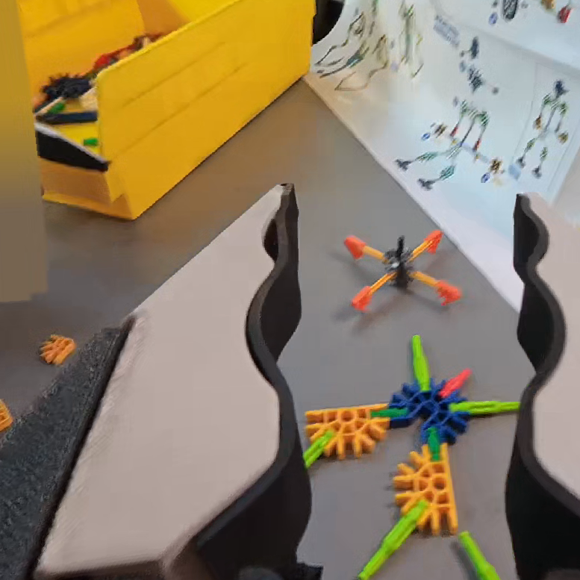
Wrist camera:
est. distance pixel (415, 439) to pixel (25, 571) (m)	0.221
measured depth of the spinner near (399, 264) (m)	0.334
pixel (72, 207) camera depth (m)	0.439
